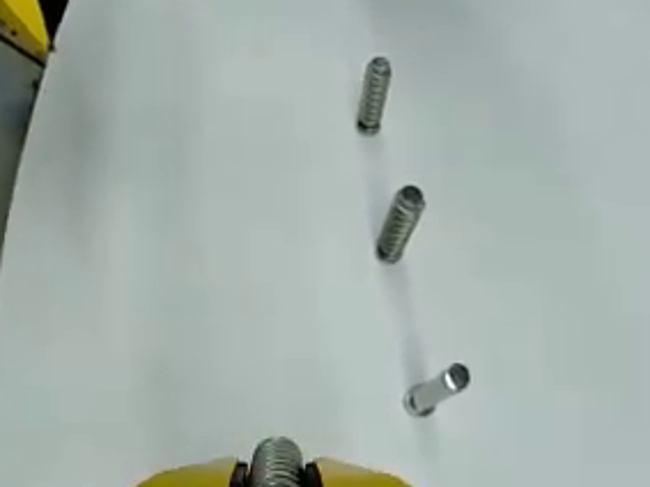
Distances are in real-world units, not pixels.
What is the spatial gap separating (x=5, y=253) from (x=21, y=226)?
21 millimetres

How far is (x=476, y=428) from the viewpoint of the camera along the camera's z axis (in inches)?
9.10

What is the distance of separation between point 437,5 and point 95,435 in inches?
16.86

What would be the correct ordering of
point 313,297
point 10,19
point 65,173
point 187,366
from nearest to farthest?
point 10,19 → point 187,366 → point 313,297 → point 65,173

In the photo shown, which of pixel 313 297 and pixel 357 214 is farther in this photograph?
pixel 357 214

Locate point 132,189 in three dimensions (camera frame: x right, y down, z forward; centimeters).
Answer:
(-11.8, -3.4, 28.2)

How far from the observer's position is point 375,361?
0.244 meters

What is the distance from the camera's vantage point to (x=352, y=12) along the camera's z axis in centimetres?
38.3

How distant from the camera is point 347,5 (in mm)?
388

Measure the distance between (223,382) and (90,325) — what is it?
0.264 feet

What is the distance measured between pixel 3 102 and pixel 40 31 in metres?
0.197

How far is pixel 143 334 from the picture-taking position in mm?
239

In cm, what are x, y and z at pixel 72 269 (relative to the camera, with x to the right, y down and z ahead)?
(-14.4, 1.5, 25.2)

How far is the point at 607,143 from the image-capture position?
33.9 centimetres

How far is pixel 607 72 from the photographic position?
1.269ft

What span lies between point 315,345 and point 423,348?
57 mm

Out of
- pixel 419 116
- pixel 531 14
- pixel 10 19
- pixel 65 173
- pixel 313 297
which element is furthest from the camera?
pixel 531 14

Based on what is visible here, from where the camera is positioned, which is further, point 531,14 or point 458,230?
point 531,14

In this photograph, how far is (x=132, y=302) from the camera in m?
0.248

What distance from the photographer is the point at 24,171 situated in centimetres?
28.3

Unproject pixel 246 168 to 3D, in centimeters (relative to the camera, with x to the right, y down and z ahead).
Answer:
(-4.8, -4.6, 29.5)

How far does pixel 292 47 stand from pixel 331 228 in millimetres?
164
